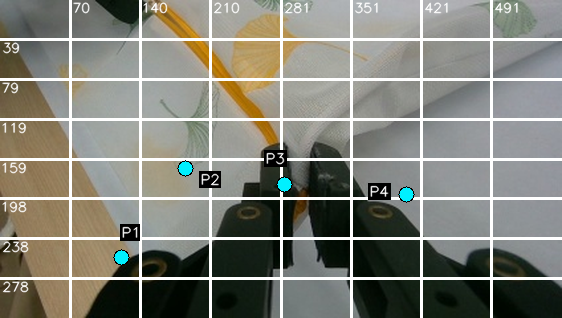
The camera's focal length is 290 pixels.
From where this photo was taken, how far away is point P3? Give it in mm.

The depth is 80 mm.

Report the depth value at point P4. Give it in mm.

151 mm, roughly.

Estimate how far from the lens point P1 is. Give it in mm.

It's about 184 mm away.

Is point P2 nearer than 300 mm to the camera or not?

Yes

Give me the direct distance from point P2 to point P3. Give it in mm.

Estimated: 120 mm.

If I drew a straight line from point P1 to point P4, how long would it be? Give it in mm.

I'd say 178 mm.

